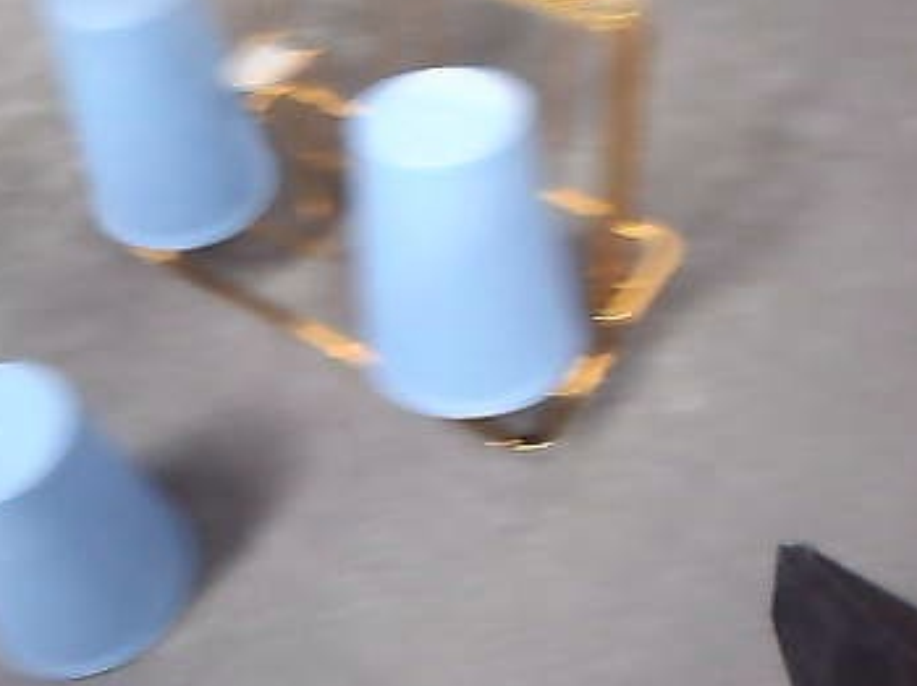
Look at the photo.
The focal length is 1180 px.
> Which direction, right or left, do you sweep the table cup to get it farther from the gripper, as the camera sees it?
Left.
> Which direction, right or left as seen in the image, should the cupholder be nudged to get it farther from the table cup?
Right.
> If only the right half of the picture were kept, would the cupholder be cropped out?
No.
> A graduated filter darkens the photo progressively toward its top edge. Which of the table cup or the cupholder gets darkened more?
The cupholder.
